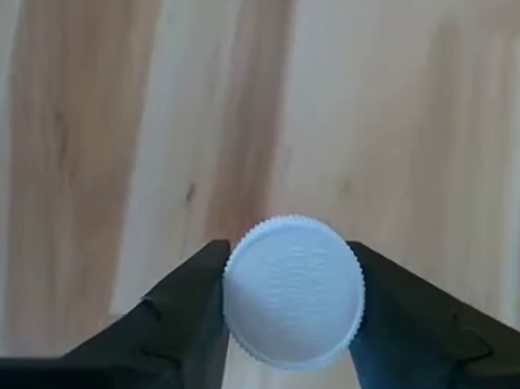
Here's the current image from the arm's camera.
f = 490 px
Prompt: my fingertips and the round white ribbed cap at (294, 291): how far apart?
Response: 2.9cm from the fingertips.

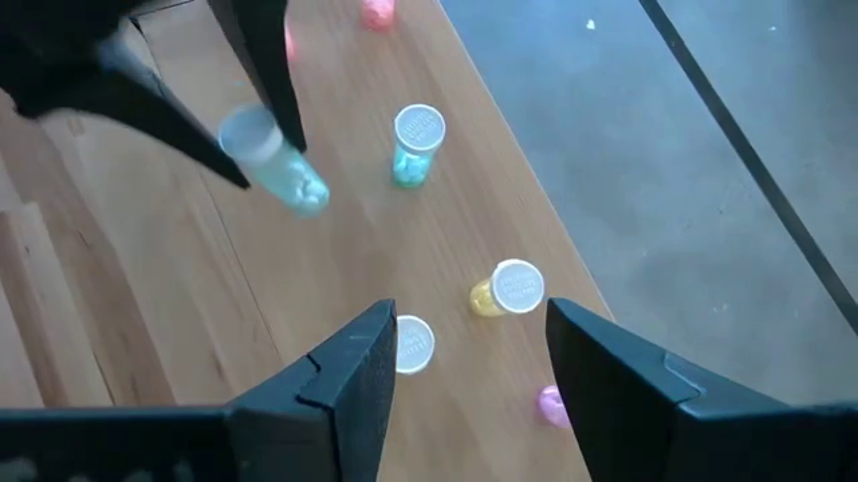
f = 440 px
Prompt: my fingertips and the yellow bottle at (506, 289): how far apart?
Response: 10.6cm from the fingertips.

